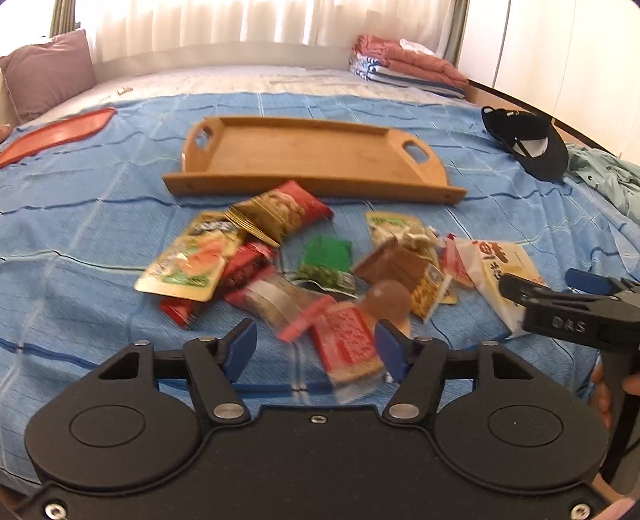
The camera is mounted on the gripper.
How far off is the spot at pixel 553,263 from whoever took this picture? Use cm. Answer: Roughly 27.5 cm from the viewpoint.
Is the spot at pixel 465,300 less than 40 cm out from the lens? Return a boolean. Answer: true
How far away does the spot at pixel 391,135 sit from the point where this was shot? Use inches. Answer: 20.7 in from the camera.
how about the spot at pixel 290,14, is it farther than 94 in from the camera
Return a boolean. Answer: false
